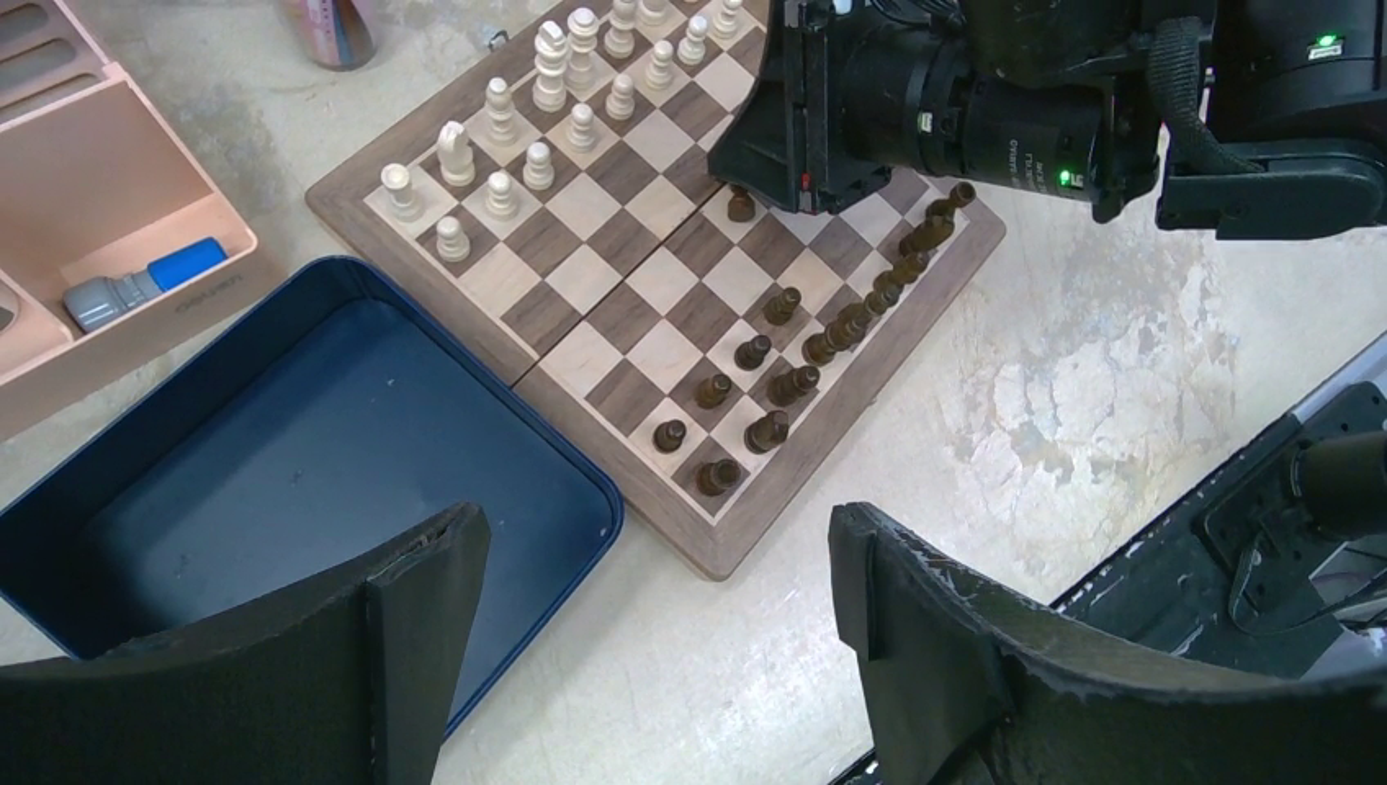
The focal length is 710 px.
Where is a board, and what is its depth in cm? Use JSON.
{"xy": [609, 290], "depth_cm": 37.1}
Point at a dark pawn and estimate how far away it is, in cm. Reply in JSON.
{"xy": [767, 432], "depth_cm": 34.9}
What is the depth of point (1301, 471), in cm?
45.7
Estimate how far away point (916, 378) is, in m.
0.430
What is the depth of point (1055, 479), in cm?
43.6
